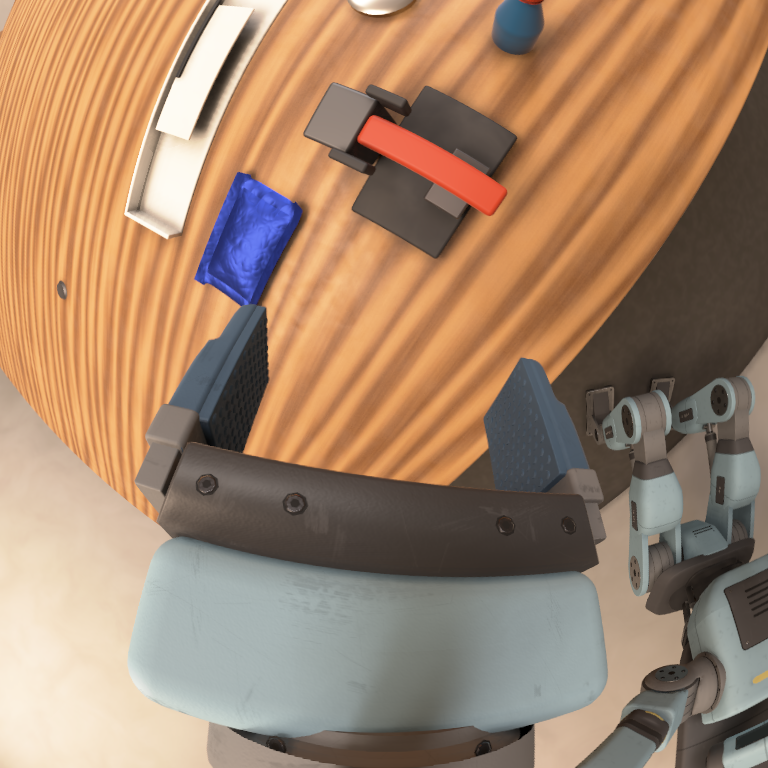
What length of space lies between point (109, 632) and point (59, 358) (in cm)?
167.0

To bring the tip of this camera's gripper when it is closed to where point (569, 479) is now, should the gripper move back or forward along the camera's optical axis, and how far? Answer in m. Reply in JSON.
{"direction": "back", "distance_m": 0.046}

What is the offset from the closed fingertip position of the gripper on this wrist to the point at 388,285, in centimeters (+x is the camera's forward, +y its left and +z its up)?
(28.9, -0.4, 11.9)

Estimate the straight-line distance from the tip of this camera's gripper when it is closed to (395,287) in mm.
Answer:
312

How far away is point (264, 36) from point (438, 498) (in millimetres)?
548

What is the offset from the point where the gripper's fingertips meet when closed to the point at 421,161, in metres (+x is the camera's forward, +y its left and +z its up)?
(0.108, -0.029, 0.177)

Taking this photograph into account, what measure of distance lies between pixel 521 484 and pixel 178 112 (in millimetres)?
563

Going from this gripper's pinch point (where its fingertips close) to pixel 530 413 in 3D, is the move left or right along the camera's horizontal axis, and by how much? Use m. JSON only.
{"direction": "right", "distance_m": 0.048}

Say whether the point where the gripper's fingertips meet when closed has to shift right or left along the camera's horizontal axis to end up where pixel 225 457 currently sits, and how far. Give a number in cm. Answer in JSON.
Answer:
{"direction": "left", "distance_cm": 3.4}

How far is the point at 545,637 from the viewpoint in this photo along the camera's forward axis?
0.154 ft

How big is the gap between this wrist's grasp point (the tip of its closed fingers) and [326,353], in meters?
0.369

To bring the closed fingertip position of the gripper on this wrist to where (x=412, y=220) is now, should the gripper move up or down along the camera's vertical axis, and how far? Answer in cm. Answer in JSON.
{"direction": "up", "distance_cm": 18.1}

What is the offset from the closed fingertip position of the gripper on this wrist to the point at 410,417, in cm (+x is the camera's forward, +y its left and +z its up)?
(38.3, -3.8, -5.7)

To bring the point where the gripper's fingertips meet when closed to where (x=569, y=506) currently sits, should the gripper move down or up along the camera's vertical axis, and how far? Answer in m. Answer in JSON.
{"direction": "down", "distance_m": 0.036}

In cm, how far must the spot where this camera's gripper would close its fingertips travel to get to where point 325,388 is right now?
39.9

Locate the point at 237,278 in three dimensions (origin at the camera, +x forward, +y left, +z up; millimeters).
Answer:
(441, 209, 151)

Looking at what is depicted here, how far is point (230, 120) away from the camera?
1.096 ft

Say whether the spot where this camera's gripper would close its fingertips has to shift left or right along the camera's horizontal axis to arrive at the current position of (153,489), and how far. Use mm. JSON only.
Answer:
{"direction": "left", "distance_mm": 52}

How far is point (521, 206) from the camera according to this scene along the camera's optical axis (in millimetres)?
338

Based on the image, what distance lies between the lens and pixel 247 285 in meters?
0.446
